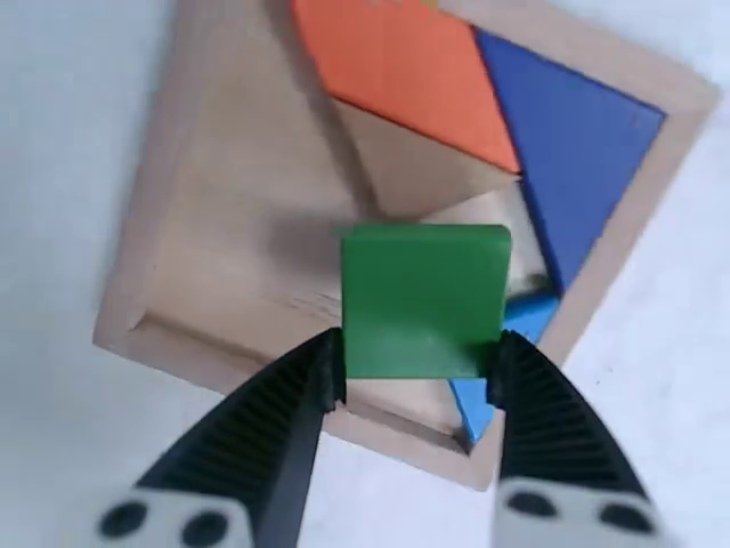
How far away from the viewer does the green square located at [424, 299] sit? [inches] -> 4.5 inches
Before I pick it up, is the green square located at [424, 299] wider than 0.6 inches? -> yes
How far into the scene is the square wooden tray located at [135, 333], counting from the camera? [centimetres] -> 14.3 centimetres
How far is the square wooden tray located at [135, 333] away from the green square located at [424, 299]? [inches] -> 3.3 inches
